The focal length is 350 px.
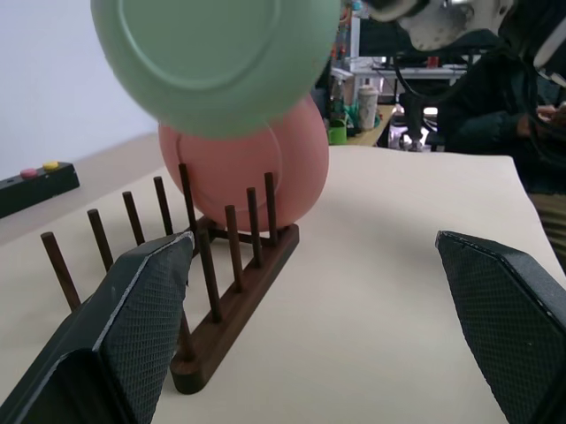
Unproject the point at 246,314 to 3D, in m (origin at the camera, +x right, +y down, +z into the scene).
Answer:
(-0.030, 0.082, 0.288)

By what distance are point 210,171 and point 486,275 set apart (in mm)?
321

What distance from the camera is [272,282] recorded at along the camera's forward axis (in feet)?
1.093

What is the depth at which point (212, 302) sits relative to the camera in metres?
0.268

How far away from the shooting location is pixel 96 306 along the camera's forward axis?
0.063 m

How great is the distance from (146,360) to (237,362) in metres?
0.198

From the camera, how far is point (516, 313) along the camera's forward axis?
2.69 inches

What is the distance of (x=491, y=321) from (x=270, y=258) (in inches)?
10.88

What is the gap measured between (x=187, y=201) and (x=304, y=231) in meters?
0.139

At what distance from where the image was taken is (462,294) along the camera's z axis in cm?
8.8

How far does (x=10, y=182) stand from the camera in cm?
51.7

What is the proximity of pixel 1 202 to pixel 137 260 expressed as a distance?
56.5 centimetres

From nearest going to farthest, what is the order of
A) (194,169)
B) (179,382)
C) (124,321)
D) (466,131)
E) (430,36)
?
(124,321)
(179,382)
(430,36)
(194,169)
(466,131)

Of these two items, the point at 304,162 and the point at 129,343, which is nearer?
the point at 129,343

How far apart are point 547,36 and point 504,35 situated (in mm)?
32

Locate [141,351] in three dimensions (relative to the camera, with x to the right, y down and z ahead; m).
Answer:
(-0.027, 0.027, 0.068)

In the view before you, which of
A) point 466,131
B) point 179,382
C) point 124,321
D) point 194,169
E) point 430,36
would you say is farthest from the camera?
point 466,131

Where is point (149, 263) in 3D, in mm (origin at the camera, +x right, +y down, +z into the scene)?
(-29, 11, 75)

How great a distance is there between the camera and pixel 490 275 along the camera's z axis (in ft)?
0.253

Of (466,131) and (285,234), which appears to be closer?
(285,234)

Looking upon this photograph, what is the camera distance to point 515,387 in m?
0.067

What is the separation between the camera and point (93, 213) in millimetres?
278

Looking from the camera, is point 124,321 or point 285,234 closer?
point 124,321
